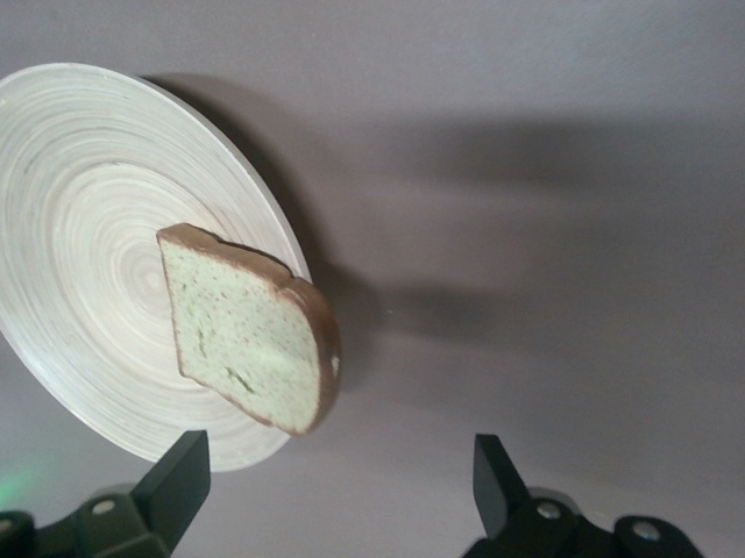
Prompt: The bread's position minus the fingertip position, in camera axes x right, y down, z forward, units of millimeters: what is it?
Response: (-62, -31, 106)

